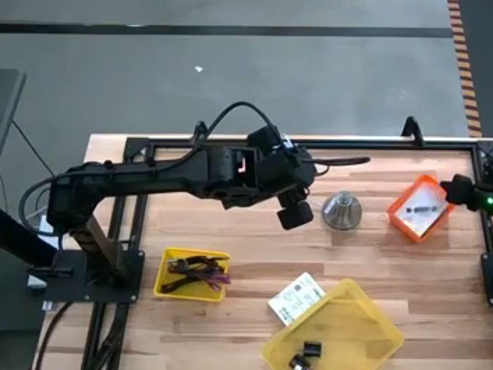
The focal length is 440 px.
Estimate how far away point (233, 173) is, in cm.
64.5
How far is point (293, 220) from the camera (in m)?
0.798
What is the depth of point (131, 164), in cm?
64.6
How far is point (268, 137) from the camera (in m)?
0.780
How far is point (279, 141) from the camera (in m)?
0.784
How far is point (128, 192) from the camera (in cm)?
65.2
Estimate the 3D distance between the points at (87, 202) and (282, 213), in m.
0.319
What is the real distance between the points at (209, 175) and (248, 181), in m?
0.060
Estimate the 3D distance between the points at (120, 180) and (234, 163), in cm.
16.4
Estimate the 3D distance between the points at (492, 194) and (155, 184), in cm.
66.4
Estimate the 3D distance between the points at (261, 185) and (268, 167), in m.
0.029
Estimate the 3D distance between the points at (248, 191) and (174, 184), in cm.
10.7
